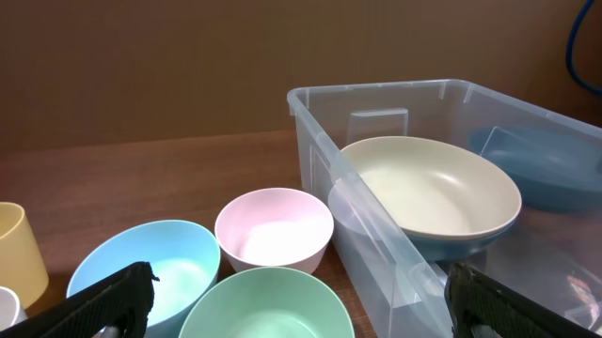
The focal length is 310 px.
- right or left: where does the pale pink cup have to go to get to the container @ (442, 111)?
- right
- In the photo, is the container @ (442, 111) right or left of the light blue bowl @ (174, 244)?
- right
- If the dark blue round bowl @ (550, 162) stays put, which way does the light blue bowl @ (174, 244) go to reach it, right or left?
- right
